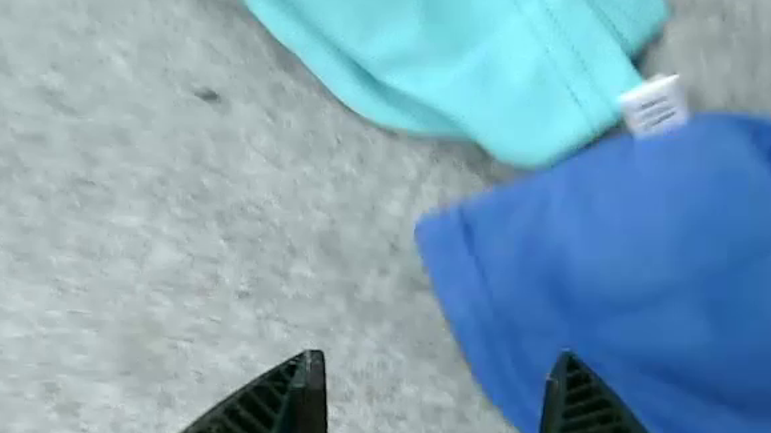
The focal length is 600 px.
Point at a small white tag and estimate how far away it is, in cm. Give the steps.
Location: (655, 107)
Opposite edges: (645, 81), (662, 130)
Span in pixels = sqrt((662 - 645)^2 + (130 - 81)^2) = 52 px
True span: about 1.6 cm
Depth = focal length * true span / span in pixels = 600 * 1.6 / 52 = 18.5 cm
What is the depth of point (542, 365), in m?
0.193
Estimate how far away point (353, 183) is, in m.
0.198
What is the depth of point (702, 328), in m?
0.182
